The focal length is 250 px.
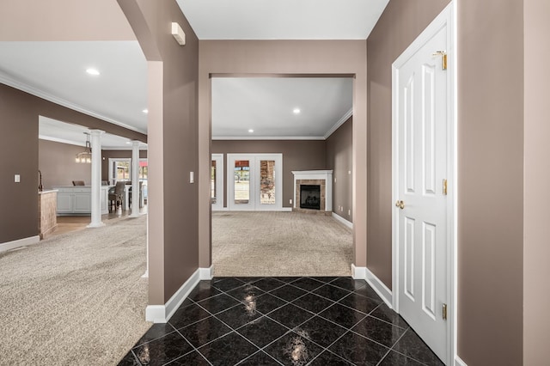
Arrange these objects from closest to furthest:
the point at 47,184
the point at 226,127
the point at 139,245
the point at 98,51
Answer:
the point at 98,51
the point at 139,245
the point at 226,127
the point at 47,184

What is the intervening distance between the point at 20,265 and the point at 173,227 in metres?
2.77

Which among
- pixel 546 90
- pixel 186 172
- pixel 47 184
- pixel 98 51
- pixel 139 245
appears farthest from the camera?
pixel 47 184

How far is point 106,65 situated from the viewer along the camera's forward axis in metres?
3.59

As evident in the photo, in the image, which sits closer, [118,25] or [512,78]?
[512,78]

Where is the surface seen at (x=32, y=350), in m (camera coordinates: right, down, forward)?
(-1.56, 1.07, 1.62)

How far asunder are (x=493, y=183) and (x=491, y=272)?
0.40 meters

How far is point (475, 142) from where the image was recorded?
1241 mm

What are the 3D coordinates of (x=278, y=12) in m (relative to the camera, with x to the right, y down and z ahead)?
(0.04, -1.59, 2.36)

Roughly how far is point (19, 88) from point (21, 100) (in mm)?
211

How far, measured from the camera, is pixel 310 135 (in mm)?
8734

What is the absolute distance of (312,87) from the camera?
4289mm

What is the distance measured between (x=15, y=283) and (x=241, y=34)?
3602 mm

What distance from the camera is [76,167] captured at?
10.3 metres

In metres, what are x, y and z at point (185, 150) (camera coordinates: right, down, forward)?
(-0.86, -0.31, 2.42)

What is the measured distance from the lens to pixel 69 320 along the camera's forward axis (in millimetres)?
1976

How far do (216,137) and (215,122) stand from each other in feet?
7.43

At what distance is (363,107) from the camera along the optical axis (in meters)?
2.77

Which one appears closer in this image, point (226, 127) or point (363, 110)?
point (363, 110)

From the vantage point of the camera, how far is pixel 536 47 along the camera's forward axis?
971 mm

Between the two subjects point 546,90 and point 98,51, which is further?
point 98,51

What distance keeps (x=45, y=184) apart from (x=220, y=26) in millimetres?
10219

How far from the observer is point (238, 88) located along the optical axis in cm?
437
